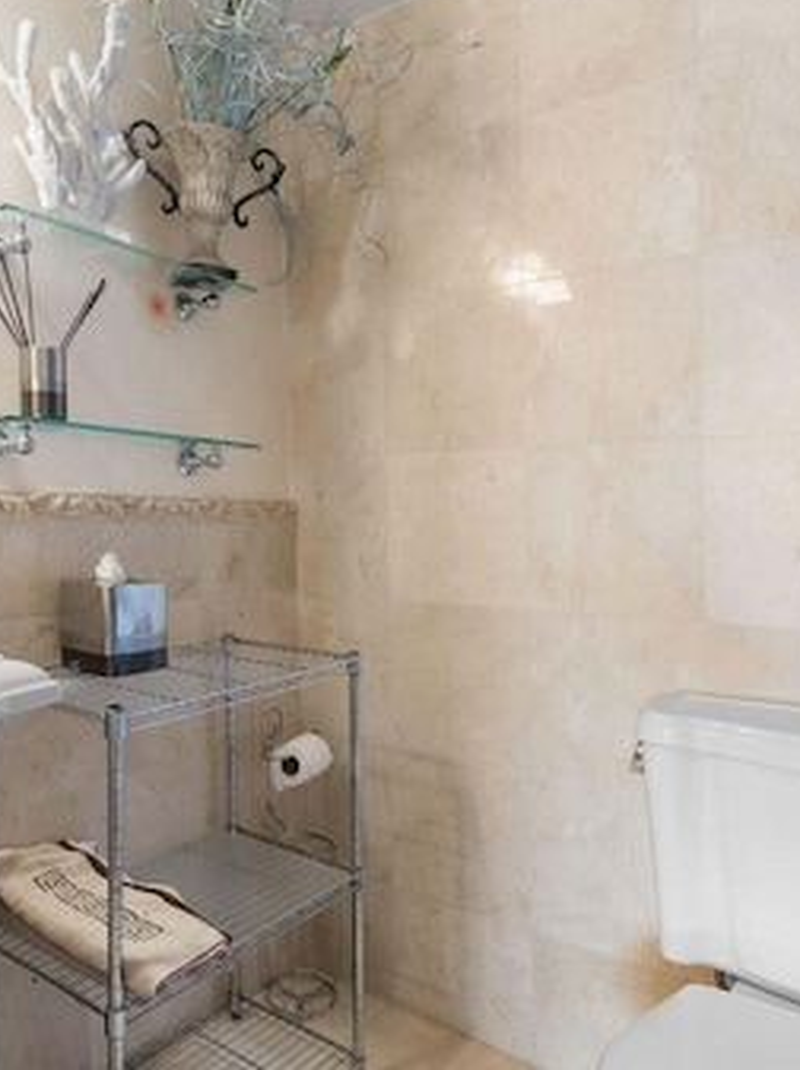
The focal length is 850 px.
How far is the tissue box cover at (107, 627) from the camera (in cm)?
132.3
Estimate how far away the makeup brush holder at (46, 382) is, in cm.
130.8
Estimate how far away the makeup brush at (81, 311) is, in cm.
142.0
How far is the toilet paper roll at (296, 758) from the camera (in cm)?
159.5
